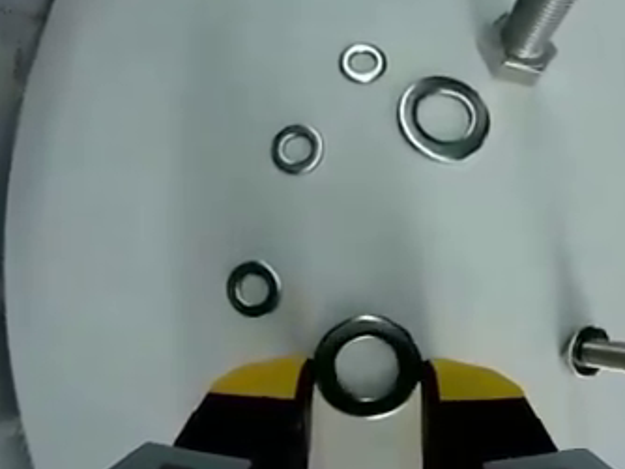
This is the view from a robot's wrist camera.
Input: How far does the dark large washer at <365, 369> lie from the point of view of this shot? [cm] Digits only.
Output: 12.6
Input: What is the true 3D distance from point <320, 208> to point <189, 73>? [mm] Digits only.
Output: 83
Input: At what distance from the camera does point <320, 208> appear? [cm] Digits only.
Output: 13.7
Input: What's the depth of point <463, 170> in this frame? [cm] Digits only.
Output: 13.4
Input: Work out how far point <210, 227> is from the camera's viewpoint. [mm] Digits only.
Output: 140
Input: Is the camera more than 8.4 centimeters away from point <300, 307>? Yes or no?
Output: Yes
